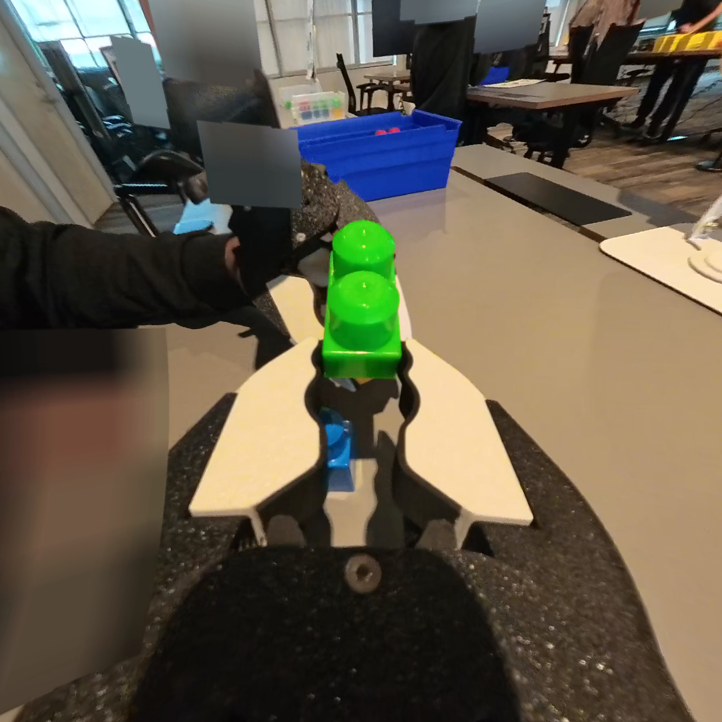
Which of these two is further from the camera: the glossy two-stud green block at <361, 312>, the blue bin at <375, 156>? The blue bin
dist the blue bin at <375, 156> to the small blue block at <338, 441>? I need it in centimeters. 52.7 centimeters
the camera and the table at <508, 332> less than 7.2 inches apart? No
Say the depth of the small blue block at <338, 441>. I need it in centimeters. 16.7 centimeters
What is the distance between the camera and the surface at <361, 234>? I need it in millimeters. 126 millimeters
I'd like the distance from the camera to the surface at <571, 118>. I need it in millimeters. 2031 millimeters
